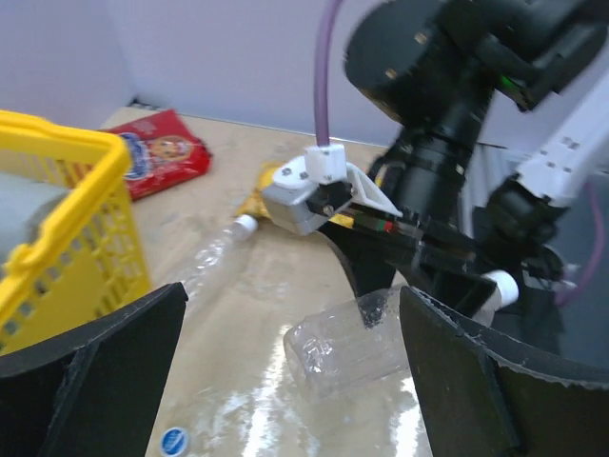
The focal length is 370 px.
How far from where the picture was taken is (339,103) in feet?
2.48

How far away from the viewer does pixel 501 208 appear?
481mm

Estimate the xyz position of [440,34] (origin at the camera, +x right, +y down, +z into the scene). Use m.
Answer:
(0.070, -0.106, 0.199)

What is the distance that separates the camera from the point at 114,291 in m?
0.41

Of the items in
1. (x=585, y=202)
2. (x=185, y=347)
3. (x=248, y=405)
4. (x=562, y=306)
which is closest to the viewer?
(x=248, y=405)

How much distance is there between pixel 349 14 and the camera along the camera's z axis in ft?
2.07

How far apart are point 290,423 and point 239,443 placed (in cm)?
5.9

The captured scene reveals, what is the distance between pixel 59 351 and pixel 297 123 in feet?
2.57

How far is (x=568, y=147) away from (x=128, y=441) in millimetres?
493

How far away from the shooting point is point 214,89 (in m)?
0.81

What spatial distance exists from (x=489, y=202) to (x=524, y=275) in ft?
0.45

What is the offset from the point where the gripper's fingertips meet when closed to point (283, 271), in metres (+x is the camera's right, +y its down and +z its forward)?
(-0.033, 0.035, 0.402)

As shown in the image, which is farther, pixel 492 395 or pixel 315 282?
pixel 315 282

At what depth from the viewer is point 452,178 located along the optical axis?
0.25 meters

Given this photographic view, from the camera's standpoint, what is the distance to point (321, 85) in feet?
0.68

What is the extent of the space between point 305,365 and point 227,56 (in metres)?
0.68

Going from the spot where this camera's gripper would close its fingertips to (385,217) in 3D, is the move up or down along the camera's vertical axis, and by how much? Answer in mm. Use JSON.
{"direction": "up", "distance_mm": 33}

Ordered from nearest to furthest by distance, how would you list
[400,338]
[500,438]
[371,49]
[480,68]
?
[500,438], [371,49], [480,68], [400,338]

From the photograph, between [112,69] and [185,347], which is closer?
[185,347]

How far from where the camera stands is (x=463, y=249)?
0.26 metres

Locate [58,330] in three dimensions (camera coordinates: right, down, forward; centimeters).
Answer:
(-22.4, 8.8, 32.6)

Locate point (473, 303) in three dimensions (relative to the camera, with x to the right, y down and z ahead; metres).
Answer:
(0.115, 0.051, 0.262)

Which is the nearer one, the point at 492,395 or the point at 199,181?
the point at 492,395

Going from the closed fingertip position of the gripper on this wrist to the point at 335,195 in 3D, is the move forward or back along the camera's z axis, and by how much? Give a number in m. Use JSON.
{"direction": "forward", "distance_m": 0.055}

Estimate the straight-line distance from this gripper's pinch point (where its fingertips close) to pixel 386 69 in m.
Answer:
0.13

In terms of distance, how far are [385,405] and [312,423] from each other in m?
0.09

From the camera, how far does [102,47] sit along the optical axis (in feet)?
2.42
